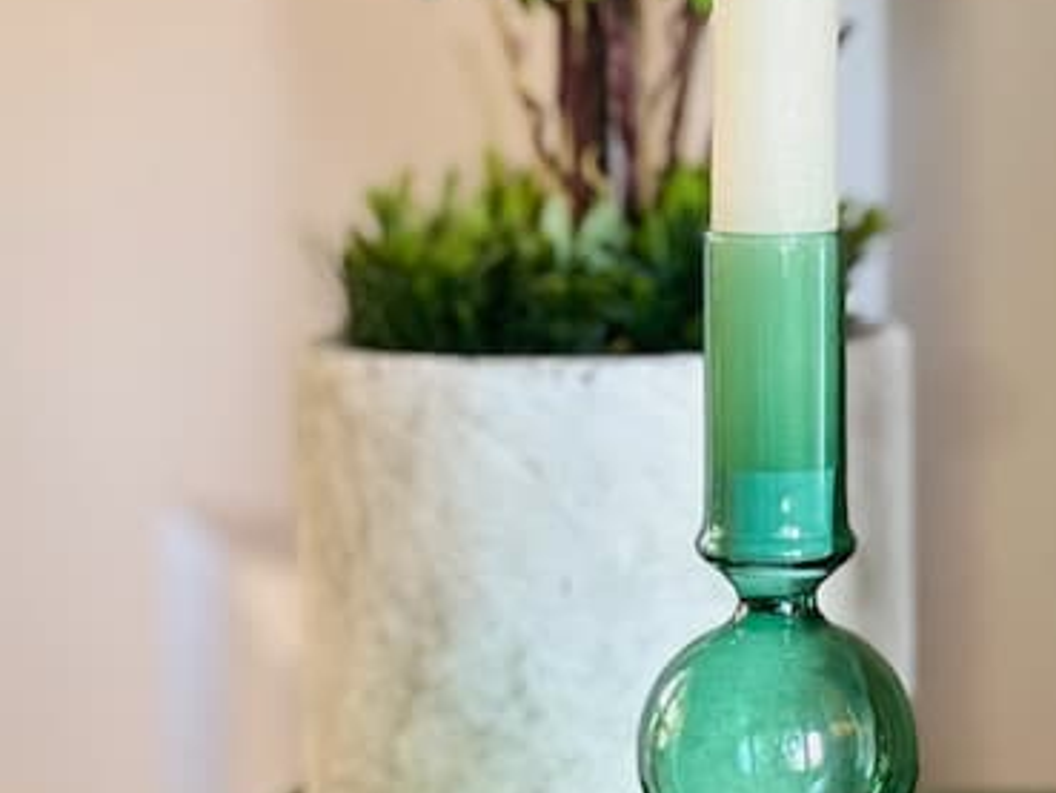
- the surface at 776,748 depth (from camera): 33 in
- the white textured planter pot depth value: 38 in
- the surface at 499,488 distance from lens: 38 in
- straight-line distance the surface at 559,333 to the white textured planter pot at 533,594: 2 in
